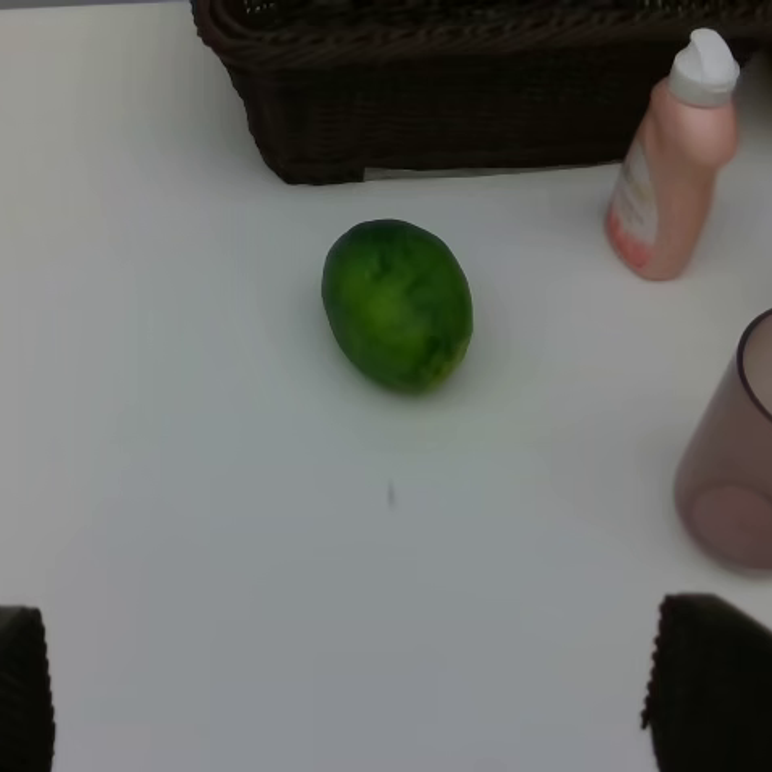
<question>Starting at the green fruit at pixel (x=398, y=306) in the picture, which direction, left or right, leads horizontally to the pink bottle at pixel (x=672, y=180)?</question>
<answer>right</answer>
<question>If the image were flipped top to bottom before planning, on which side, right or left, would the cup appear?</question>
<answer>right</answer>
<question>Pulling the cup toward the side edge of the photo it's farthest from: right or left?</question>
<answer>left</answer>
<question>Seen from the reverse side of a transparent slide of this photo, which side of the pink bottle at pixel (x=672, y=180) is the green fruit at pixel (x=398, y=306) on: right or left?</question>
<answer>right</answer>
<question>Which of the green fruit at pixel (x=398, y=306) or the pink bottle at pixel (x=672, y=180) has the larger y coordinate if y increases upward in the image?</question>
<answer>the pink bottle</answer>
